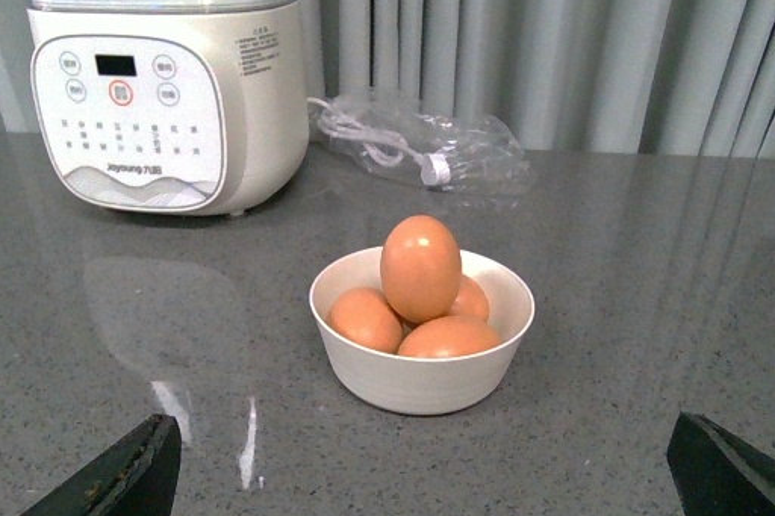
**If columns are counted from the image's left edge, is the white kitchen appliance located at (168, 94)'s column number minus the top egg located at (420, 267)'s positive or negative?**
negative

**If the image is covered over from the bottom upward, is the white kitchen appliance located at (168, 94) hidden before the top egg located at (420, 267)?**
no

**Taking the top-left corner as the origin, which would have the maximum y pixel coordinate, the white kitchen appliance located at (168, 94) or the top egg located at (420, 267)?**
the top egg

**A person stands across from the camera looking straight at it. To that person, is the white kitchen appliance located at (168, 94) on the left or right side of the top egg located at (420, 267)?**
right

